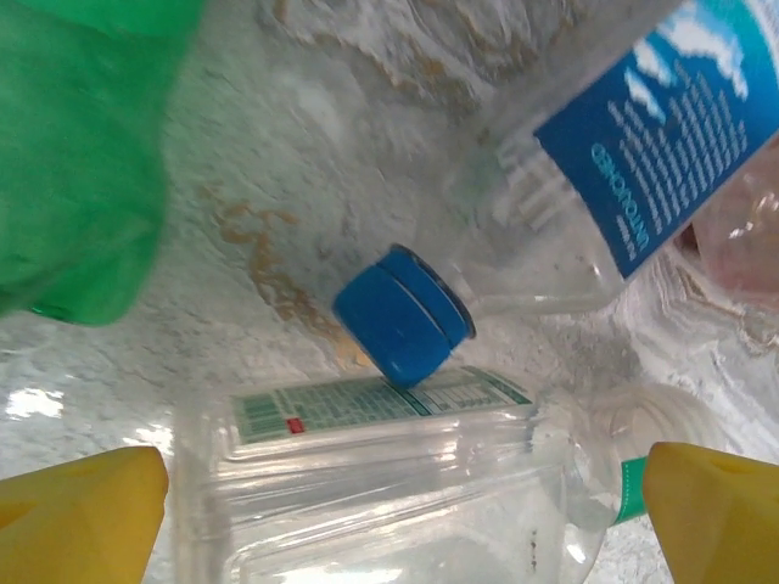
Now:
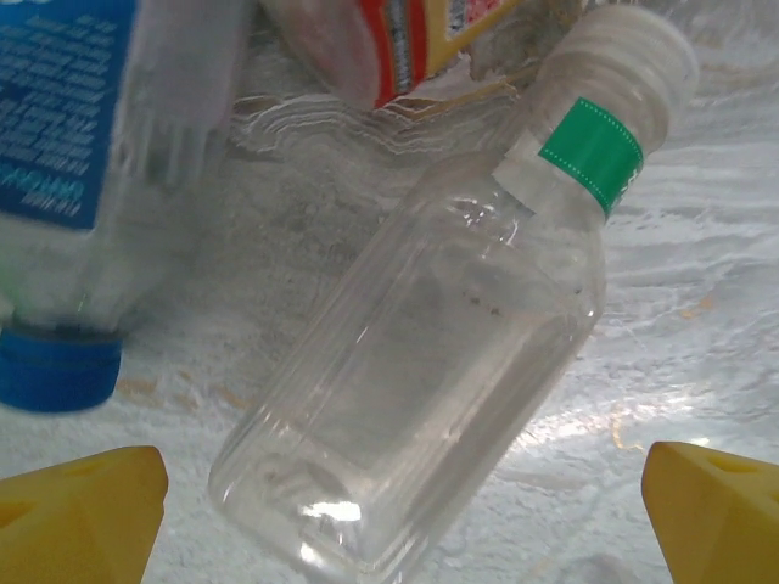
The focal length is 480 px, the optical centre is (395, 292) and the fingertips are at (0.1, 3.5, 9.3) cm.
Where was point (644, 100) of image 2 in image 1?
out of view
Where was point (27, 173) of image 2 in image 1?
[632, 199]
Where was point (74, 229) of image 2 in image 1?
[618, 270]
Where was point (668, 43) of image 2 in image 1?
out of view
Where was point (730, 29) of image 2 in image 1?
out of view
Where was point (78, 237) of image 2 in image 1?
[617, 279]
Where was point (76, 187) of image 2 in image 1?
[647, 241]
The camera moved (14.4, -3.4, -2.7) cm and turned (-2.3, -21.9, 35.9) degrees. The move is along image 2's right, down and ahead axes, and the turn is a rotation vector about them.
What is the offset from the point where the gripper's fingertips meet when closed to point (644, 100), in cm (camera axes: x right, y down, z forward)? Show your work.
Match in image 1: out of view, so can't triangulate
Depth ≈ 12.2 cm
Right of the camera = (x - centre x) · depth / focal length = (644 - 395) · 12.2 / 480 = 6.3 cm
Down from the camera = (y - centre y) · depth / focal length = (100 - 292) · 12.2 / 480 = -4.9 cm
From the fingertips = (right, down, depth) - fingertips = (6.3, -4.9, 12.2) - (0.1, 3.5, 9.3) = (6.2, -8.4, 2.9) cm
If I closed now, would that point be between the fingertips? no
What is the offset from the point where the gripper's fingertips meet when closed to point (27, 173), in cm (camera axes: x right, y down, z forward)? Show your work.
Match in image 1: (632, 199)
Lens distortion: small
With the camera's turn undone = (632, 199) rotated by (2.3, 21.9, -35.9) degrees = (765, -76)
Parallax in x = 765 - 27 = 738 px
Pixels from centre = 765 - 395 = 370 px
Depth = (focal length · move right - pixels from centre · move ahead) / parallax = (480 · 14.4 - 370 · (-2.7)) / 738 = (6912 - (-999)) / 738 = 7911 / 738 = 10.7 cm
Right of the camera = (x - centre x) · depth / focal length = (27 - 395) · 10.7 / 480 = -8.2 cm
Down from the camera = (y - centre y) · depth / focal length = (173 - 292) · 10.7 / 480 = -2.7 cm
From the fingertips = (right, down, depth) - fingertips = (-8.2, -2.7, 10.7) - (0.1, 3.5, 9.3) = (-8.3, -6.2, 1.4) cm
If I closed now, would that point be between the fingertips? no
